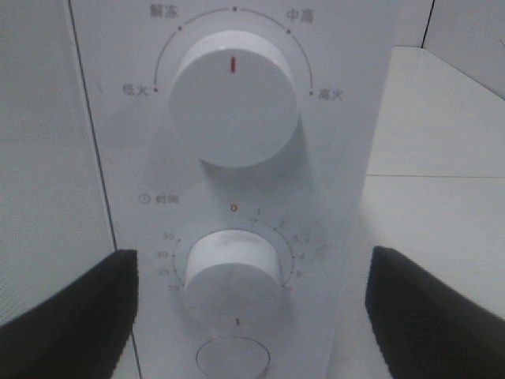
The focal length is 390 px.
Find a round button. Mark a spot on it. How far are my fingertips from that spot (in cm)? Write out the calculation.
Where the fingertips would meet: at (253, 276), depth ~ 12.0 cm
Round button: at (233, 106), depth ~ 10.8 cm
Forward = object depth - fingertip depth = 10.8 - 12.0 = -1.2 cm
Right of the fingertips ~ -0.5 cm
Down from the fingertips ~ -5.0 cm
Total distance = sqrt(forward**2 + right**2 + down**2) = sqrt((-1.2)**2 + (-0.5)**2 + (-5.0)**2) = 5.2 cm
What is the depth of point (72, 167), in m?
0.135
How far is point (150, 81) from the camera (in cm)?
12.0
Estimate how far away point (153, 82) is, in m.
0.121
